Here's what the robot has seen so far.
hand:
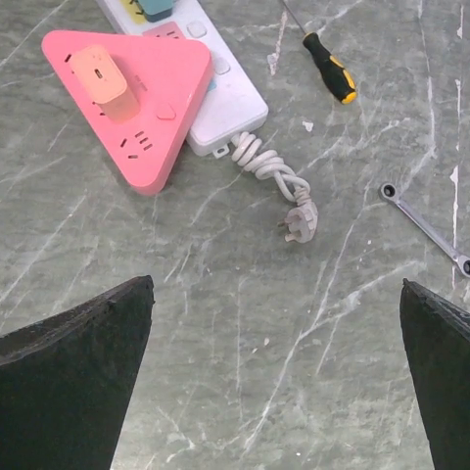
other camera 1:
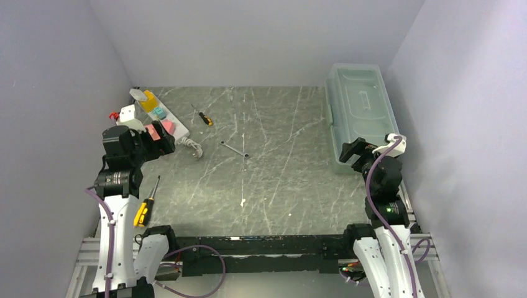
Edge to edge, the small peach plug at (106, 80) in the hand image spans 1.1 in.
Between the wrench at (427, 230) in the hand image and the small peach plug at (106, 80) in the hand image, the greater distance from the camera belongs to the wrench.
